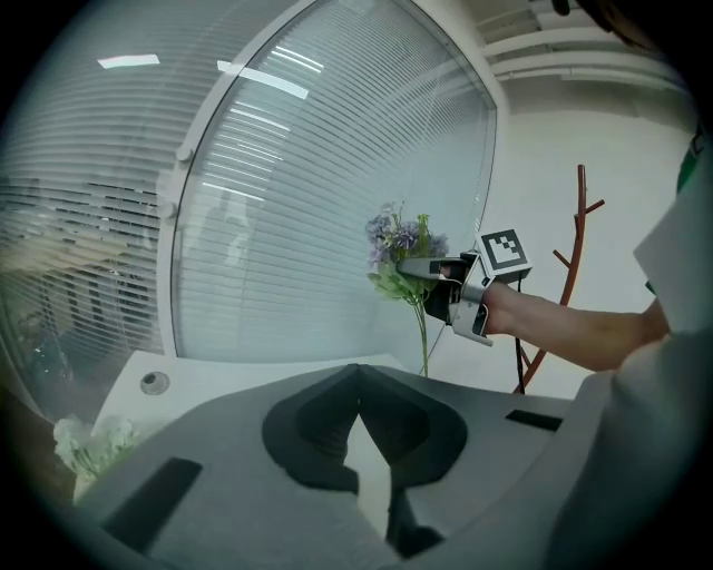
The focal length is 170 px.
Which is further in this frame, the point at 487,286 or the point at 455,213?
the point at 455,213

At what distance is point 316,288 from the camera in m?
0.425

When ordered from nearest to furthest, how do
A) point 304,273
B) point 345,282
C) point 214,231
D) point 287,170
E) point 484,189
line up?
point 214,231 < point 287,170 < point 304,273 < point 345,282 < point 484,189

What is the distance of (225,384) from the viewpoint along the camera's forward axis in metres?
0.278

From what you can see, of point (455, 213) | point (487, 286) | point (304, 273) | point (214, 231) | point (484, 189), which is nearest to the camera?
point (487, 286)

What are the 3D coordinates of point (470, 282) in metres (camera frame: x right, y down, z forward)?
(0.143, -0.002, 0.187)

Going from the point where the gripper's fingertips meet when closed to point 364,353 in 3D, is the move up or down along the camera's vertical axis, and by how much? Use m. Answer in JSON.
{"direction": "down", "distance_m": 0.204}

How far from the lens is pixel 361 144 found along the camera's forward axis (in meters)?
0.355

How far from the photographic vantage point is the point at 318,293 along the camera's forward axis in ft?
1.414

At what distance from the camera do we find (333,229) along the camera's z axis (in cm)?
39.9

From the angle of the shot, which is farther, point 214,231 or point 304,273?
point 304,273

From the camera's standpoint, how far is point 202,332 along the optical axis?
0.305m

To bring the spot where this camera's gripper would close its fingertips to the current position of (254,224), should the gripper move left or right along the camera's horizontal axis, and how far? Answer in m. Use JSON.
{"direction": "left", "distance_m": 0.220}

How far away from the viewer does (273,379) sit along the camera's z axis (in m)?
0.352

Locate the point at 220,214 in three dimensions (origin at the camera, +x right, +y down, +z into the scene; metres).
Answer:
(-0.271, -0.139, 0.266)

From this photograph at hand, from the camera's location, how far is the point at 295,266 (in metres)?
0.381

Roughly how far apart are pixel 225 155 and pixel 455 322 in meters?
0.501

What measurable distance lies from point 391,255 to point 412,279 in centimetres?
5.3

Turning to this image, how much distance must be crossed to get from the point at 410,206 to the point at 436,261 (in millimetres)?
344

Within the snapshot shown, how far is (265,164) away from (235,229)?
0.150 metres

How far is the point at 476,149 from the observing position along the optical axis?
59.4cm

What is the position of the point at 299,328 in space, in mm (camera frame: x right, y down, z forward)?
(-155, 122, 434)

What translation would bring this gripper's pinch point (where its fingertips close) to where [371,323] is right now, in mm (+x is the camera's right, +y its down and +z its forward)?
(44, 81, 451)

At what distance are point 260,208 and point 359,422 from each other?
506 mm

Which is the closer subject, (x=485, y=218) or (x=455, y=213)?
(x=455, y=213)

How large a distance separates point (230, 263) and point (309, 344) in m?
0.300

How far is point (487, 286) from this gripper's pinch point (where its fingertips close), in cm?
17.5
